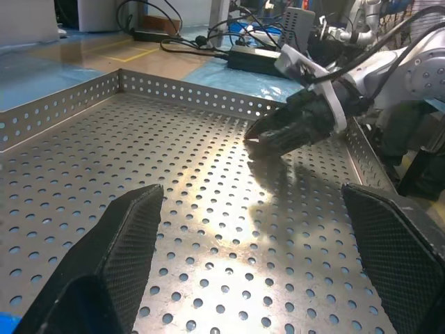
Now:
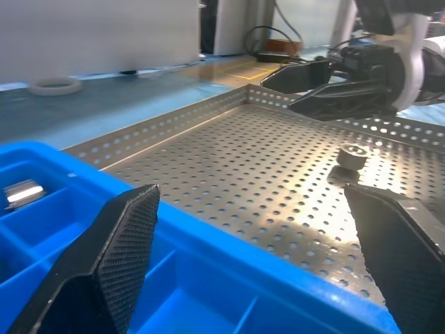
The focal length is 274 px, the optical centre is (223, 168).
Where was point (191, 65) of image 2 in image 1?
[47, 43]
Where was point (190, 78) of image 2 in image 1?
[46, 60]
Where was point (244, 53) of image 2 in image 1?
[117, 30]
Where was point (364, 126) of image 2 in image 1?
[249, 111]
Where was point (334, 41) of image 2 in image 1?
[212, 20]
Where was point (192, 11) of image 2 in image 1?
out of view
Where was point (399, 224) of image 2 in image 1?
on the gripper
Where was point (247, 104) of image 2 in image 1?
[122, 92]
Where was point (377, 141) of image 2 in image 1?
hidden
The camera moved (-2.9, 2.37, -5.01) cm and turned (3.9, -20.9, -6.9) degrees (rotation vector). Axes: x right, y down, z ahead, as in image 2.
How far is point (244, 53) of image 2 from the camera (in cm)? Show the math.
Same point in image 1: (117, 30)
Lens distortion: small
Corrected for the turn = (117, 30) rotated by (-3.9, 20.9, 6.9) degrees = (238, 55)
Disparity in x = 238 - 244 = -6 px, too small to triangulate
Depth by eye ≈ 108.6 cm
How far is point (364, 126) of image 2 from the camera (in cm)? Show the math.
Same point in image 1: (249, 111)
Lens distortion: small
Corrected for the turn = (249, 111) rotated by (-3.9, 20.9, 6.9) degrees = (364, 135)
Disparity in y = 135 - 126 = 9 px, too small to triangulate
Depth by eye ≈ 46.5 cm
